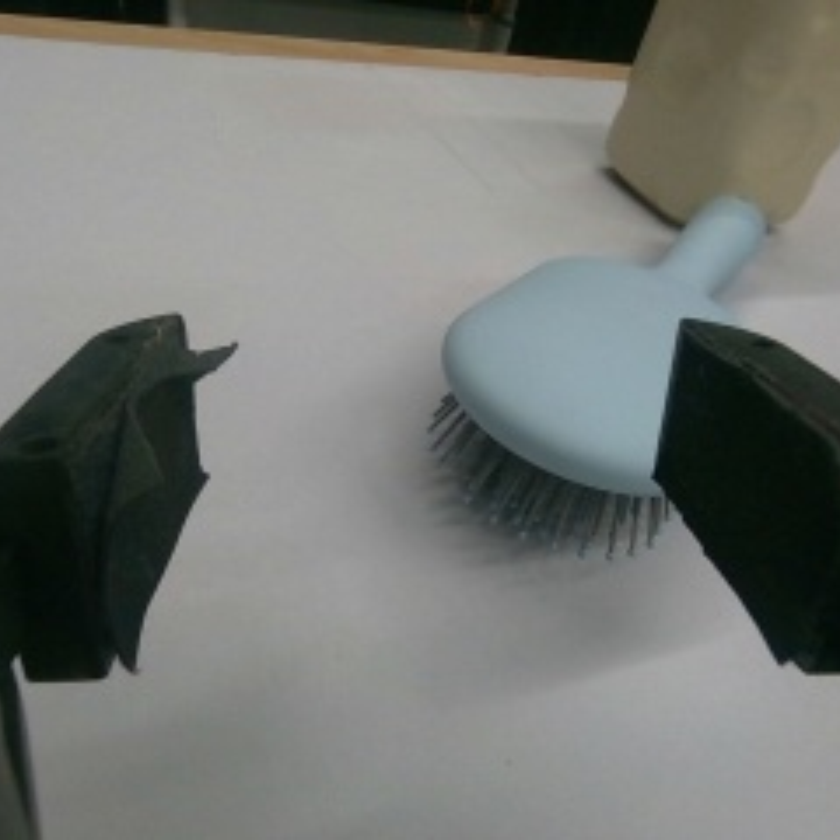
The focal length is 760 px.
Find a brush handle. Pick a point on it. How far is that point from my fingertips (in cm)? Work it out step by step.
Where the fingertips would meet: pixel (426, 387), depth ~ 10.8 cm
Brush handle: pixel (722, 232), depth ~ 28.7 cm
Ahead = object depth - fingertip depth = 28.7 - 10.8 = 17.9 cm
Right of the fingertips ~ 12.0 cm
Down from the fingertips ~ -6.7 cm
Straight-line distance = sqrt(ahead**2 + right**2 + down**2) = sqrt(17.9**2 + 12.0**2 + (-6.7)**2) = 22.6 cm
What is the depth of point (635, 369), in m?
0.18
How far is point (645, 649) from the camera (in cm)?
17.6
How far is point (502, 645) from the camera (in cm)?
16.9
